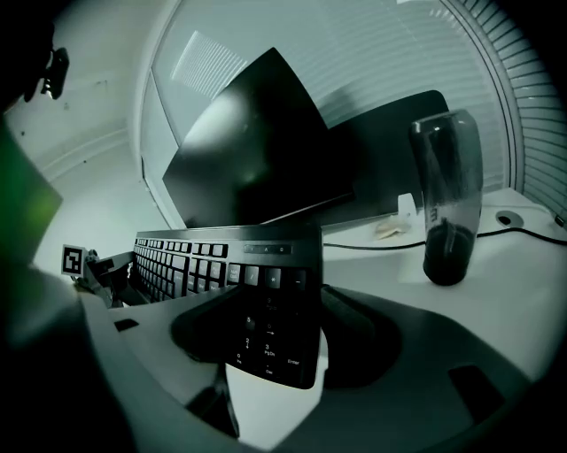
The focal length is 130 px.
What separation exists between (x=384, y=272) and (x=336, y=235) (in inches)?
6.60

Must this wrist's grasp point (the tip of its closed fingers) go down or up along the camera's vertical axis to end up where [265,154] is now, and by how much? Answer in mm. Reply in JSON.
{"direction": "up", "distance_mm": 196}

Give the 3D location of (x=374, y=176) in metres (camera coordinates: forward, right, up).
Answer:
(0.254, 0.198, 0.103)

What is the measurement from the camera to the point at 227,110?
0.235 metres

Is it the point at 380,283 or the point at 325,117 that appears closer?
the point at 380,283

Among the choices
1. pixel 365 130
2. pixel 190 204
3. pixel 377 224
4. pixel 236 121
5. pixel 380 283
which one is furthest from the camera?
pixel 190 204

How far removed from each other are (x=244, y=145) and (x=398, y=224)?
1.237ft

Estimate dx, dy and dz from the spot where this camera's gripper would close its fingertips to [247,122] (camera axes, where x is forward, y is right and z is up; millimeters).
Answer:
(130, -70, 265)

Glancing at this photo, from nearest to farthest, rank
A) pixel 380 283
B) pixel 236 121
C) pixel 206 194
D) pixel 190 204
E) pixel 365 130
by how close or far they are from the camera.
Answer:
pixel 380 283 → pixel 365 130 → pixel 236 121 → pixel 206 194 → pixel 190 204

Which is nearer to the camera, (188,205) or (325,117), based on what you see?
(325,117)

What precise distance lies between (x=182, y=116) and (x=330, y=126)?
809 mm

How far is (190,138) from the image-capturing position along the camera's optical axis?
302 mm

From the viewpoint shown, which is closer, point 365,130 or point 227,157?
point 365,130

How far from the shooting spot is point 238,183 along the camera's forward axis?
0.312 metres

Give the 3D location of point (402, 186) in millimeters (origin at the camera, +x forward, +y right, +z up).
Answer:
(231, 259, 82)

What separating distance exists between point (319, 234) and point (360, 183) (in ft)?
0.839

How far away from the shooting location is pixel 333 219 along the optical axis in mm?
370

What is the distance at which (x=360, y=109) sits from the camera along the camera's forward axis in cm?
23.3

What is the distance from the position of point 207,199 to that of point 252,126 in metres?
0.257

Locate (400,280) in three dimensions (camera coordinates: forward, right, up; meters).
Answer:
(0.156, 0.175, -0.088)

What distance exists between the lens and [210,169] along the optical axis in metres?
0.324

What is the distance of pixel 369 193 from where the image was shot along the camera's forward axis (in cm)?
27.8

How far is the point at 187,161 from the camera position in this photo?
0.344m

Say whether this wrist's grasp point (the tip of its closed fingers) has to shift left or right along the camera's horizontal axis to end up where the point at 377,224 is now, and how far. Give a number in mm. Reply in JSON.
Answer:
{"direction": "right", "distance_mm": 230}

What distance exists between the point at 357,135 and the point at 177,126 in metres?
0.969

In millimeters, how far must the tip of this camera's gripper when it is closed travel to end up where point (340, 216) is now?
304

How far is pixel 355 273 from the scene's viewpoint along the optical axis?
21.6 centimetres
